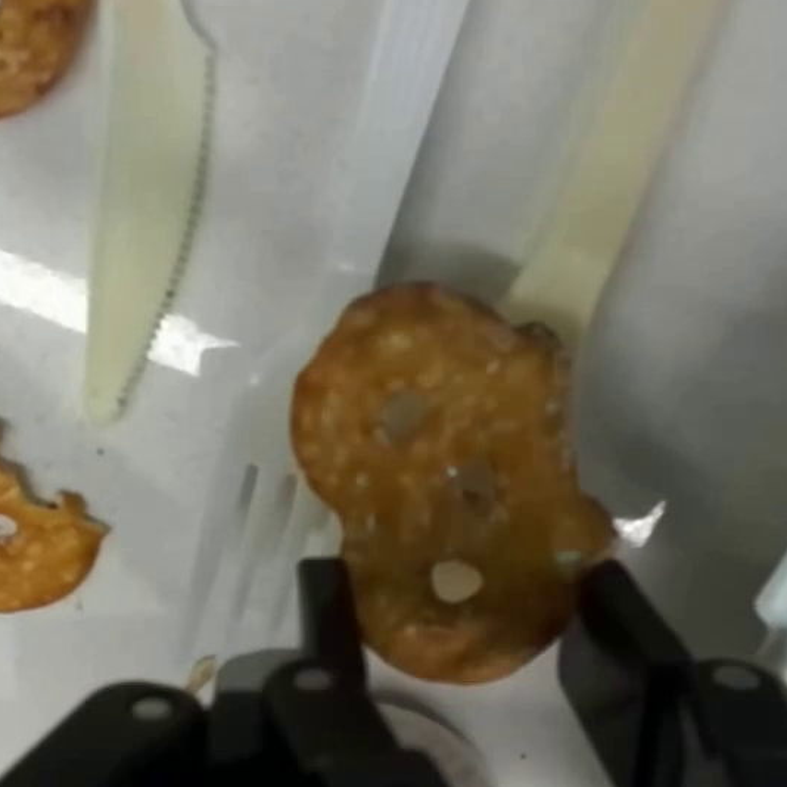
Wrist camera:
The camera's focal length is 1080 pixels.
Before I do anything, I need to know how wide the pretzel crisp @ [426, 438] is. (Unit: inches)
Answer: ~1.4 inches
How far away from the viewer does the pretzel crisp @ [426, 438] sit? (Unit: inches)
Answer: ~6.2 inches
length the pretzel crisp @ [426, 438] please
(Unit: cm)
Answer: ~6.1 centimetres
